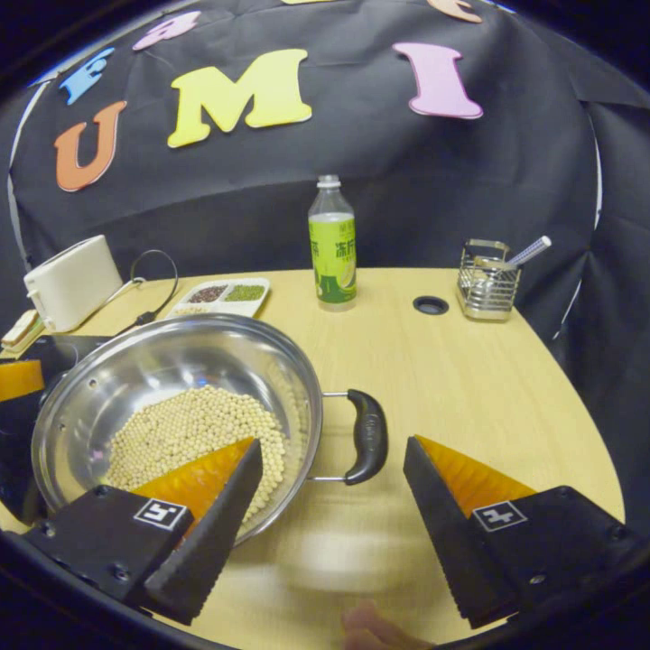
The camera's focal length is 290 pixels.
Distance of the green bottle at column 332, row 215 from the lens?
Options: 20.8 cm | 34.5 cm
34.5 cm
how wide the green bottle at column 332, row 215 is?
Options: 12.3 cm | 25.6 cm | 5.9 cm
5.9 cm
